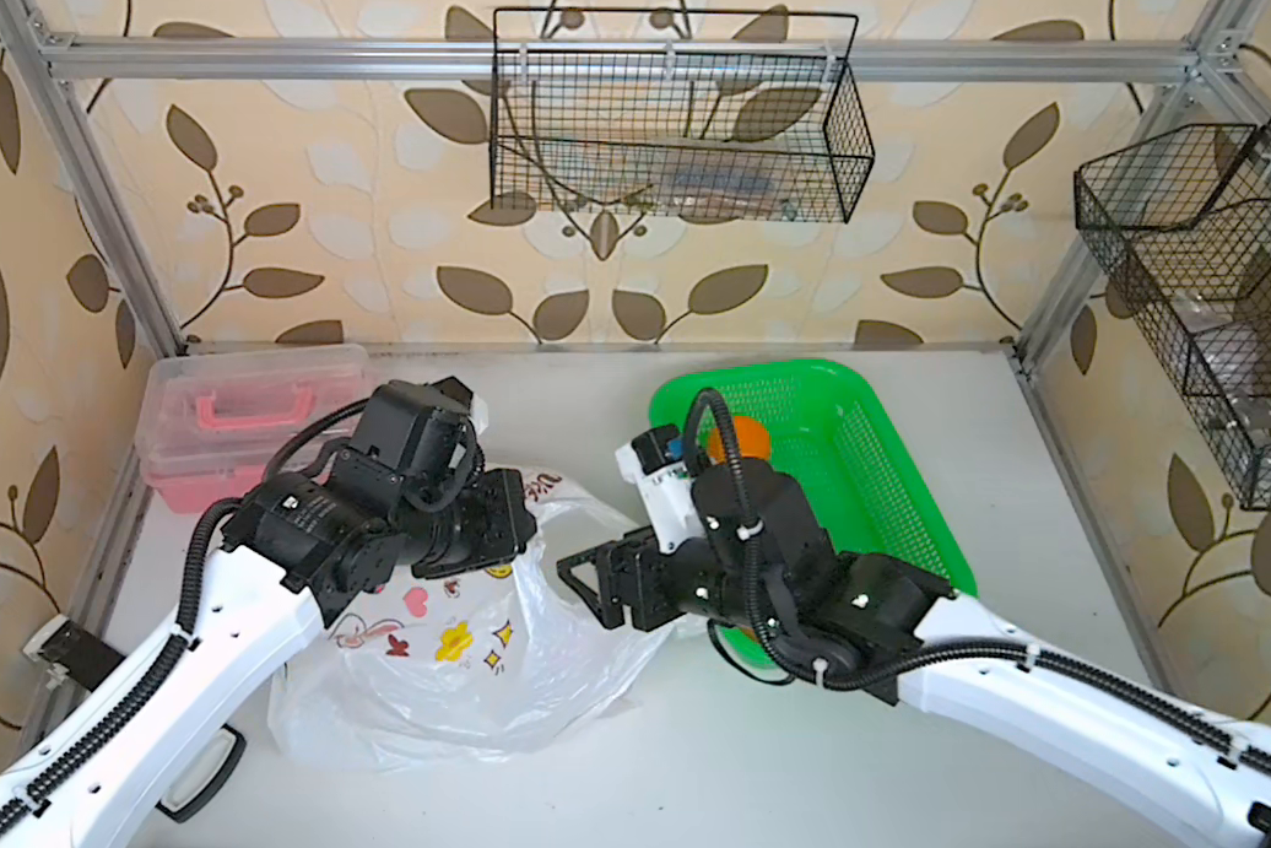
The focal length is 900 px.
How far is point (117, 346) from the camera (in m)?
1.155
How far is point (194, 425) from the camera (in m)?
0.999
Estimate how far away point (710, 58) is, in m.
0.926
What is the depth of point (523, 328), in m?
1.252
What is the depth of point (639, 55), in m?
0.925
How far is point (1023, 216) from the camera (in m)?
1.104
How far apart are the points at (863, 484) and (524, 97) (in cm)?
57.8
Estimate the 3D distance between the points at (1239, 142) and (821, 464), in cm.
50.8
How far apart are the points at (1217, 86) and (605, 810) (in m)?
0.932
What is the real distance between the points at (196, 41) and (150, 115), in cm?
11.5
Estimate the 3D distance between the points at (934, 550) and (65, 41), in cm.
103.7
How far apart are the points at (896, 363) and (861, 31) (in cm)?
46.6
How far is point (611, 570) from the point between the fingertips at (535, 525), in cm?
10.4
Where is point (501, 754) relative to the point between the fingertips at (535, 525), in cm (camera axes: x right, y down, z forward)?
-3.0, 20.0, 2.7
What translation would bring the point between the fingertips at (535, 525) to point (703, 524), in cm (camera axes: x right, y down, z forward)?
10.9, -1.7, -17.7
